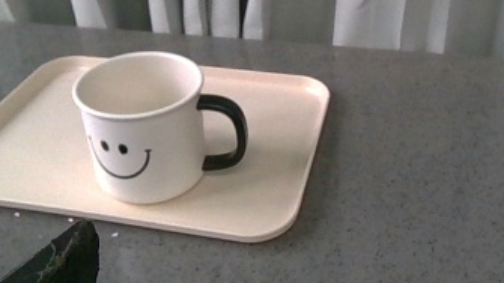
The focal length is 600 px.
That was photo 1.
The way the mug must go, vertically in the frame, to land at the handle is up.
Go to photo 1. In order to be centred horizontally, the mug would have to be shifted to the right.
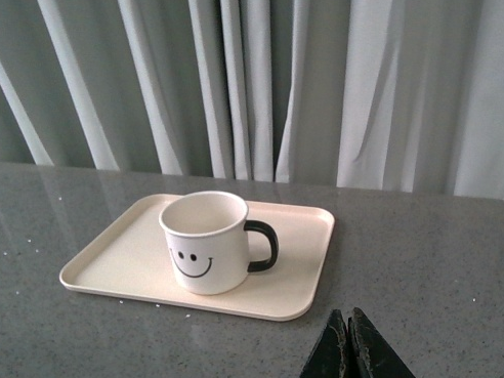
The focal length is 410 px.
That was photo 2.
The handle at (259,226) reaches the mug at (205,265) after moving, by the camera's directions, 55 mm to the left, 41 mm down and 14 mm back.
